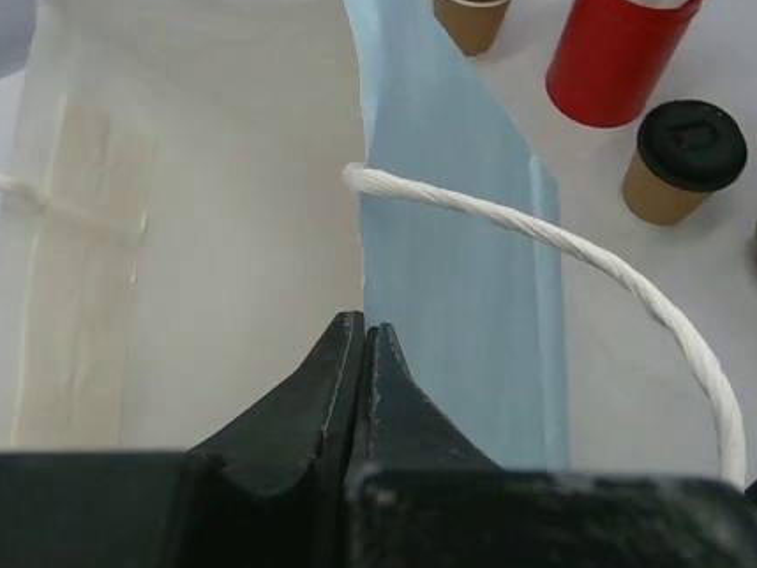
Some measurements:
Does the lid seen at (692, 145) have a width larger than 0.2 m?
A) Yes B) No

B)

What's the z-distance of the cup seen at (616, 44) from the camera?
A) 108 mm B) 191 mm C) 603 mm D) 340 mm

C)

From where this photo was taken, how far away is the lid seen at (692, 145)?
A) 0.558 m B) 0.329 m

A)

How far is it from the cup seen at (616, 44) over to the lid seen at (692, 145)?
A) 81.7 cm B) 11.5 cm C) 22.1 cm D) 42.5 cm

B)

